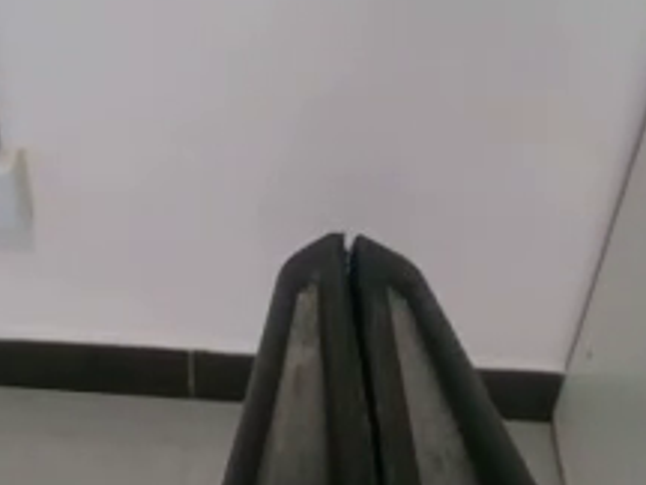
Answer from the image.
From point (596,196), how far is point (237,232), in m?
0.349 m

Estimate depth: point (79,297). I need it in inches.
40.0 in

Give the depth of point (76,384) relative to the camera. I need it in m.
1.077 m

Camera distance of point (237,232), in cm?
96.9 cm

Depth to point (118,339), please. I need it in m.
1.051 m

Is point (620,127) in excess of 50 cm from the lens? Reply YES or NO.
YES

